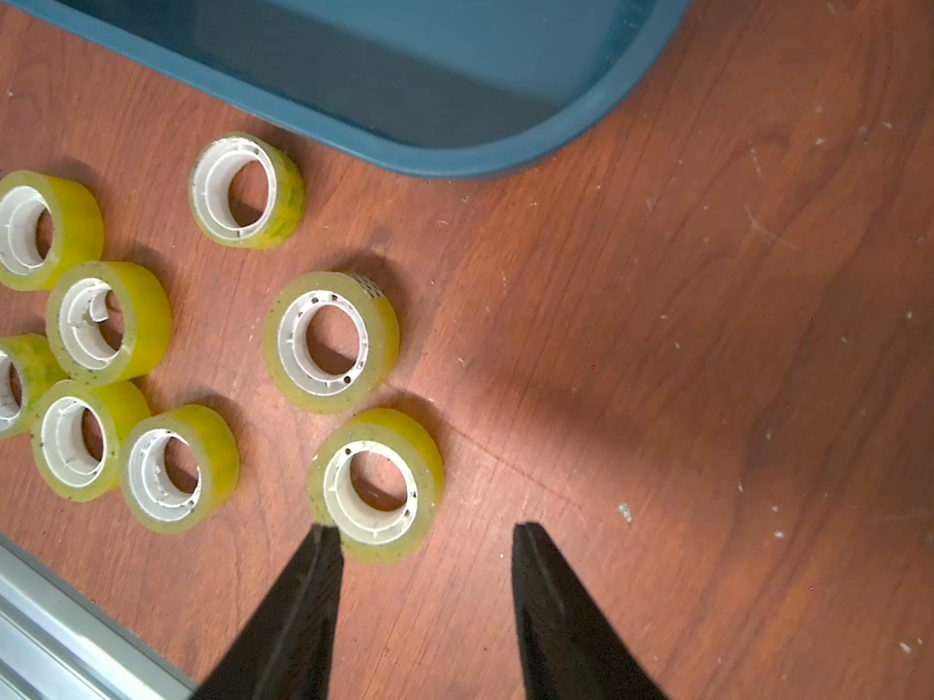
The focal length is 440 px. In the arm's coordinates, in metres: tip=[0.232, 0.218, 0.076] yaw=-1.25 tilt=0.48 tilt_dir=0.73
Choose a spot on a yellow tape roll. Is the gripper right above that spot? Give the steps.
Yellow tape roll: pixel (93, 363)
Spot straight below the gripper: (475, 446)
Offset right in the image: about -0.158 m
Offset up in the image: about 0.024 m
Image right, in the arm's axes = (cos(yaw), sin(yaw)) = (cos(-1.25), sin(-1.25)) = (0.315, -0.949)
Image up, in the arm's axes = (-sin(yaw), cos(yaw)) = (0.949, 0.315)
Move = offset right * image right + offset up * image up = -0.158 * (0.315, -0.949) + 0.024 * (0.949, 0.315) = (-0.027, 0.158) m
New position = tip + move = (0.232, 0.218) + (-0.027, 0.158) = (0.205, 0.376) m
Length of the move = sqrt((-0.027)^2 + 0.158^2) = 0.160 m
Lined up (within 0.02 m)? 0.160 >= 0.02, so no
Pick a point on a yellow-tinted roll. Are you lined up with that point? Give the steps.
Yellow-tinted roll: pixel (28, 193)
Spot straight below the gripper: (475, 446)
Offset right in the image: about -0.192 m
Offset up in the image: about 0.091 m
Image right, in the arm's axes = (cos(yaw), sin(yaw)) = (cos(-1.25), sin(-1.25)) = (0.315, -0.949)
Image up, in the arm's axes = (-sin(yaw), cos(yaw)) = (0.949, 0.315)
Move = offset right * image right + offset up * image up = -0.192 * (0.315, -0.949) + 0.091 * (0.949, 0.315) = (0.026, 0.211) m
New position = tip + move = (0.232, 0.218) + (0.026, 0.211) = (0.258, 0.429) m
Length of the move = sqrt(0.026^2 + 0.211^2) = 0.213 m
Lined up (within 0.02 m)? 0.213 >= 0.02, so no
